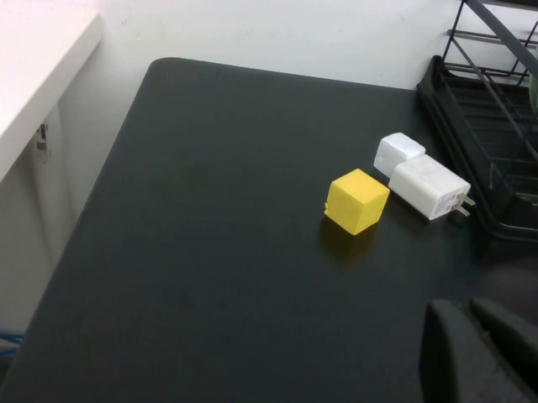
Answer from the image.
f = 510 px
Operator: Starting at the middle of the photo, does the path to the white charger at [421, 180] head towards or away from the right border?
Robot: towards
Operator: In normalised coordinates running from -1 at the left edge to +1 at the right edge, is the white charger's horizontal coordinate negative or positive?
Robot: positive
